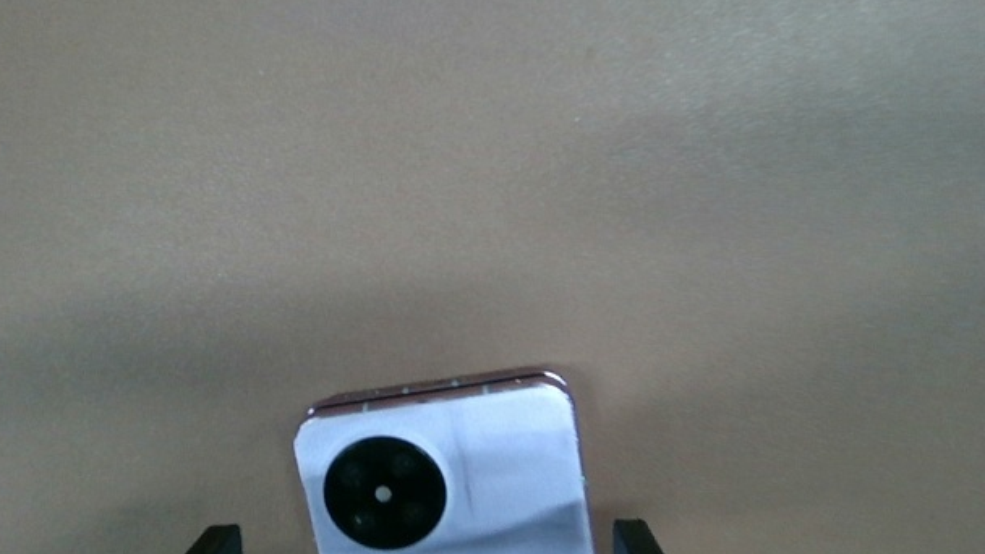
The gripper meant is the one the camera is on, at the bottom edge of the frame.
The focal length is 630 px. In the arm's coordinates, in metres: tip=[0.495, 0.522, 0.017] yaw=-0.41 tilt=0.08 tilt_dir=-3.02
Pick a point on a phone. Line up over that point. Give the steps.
Phone: at (444, 546)
Going straight down, the gripper lands at: (429, 532)
Gap right in the picture ≈ 0.005 m
Gap up in the picture ≈ -0.003 m
Picture right, in the arm's axes = (cos(yaw), sin(yaw)) = (cos(-0.41), sin(-0.41)) = (0.917, -0.399)
Picture up, in the arm's axes = (-sin(yaw), cos(yaw)) = (0.399, 0.917)
Move = gap right × picture right + gap up × picture up = 0.005 × (0.917, -0.399) + (-0.003) × (0.399, 0.917) = (0.003, -0.005) m
Target = tip + move = (0.495, 0.522) + (0.003, -0.005) = (0.498, 0.517) m
Distance to move = √(0.003² + (-0.005)²) = 0.006 m
Lined up before moving (within 0.02 m)? 0.006 < 0.02, so yes
